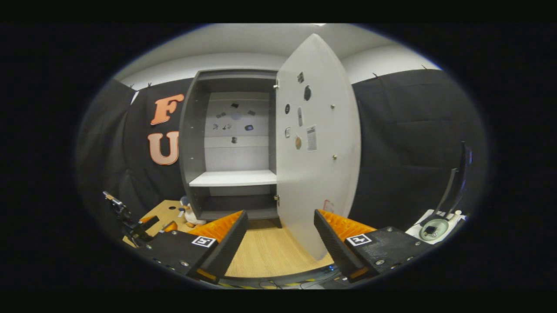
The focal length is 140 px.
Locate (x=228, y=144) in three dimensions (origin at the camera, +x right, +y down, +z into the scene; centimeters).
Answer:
(-30.2, -10.7, 78.0)

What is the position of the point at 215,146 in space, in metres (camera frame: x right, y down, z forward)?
(-0.378, -0.092, 0.756)

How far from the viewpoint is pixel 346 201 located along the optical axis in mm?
164

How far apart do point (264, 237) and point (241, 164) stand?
1.617 feet

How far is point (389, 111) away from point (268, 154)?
0.924 meters

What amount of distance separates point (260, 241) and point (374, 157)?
96.9 centimetres

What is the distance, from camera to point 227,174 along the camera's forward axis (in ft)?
2.305

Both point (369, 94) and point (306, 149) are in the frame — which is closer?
point (306, 149)

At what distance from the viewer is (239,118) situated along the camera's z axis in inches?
30.83

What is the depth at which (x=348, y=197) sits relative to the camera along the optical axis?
0.529ft

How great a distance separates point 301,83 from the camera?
0.289 meters

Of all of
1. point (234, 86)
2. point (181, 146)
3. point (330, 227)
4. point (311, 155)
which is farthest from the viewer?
point (234, 86)

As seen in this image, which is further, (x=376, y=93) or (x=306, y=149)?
(x=376, y=93)

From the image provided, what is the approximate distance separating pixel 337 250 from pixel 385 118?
3.467 feet

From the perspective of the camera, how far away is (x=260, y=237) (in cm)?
61.1

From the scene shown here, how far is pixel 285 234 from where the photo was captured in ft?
2.088

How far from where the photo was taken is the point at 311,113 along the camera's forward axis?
260 millimetres

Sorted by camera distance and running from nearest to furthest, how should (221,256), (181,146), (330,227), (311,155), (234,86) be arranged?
(221,256), (330,227), (311,155), (181,146), (234,86)

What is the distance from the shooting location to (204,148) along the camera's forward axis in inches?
28.85

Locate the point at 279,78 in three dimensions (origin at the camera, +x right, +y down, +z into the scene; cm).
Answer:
(0.2, -38.7, 48.4)

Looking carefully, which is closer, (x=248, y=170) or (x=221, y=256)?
(x=221, y=256)

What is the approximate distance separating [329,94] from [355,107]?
61mm

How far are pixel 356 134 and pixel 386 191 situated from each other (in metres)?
0.929
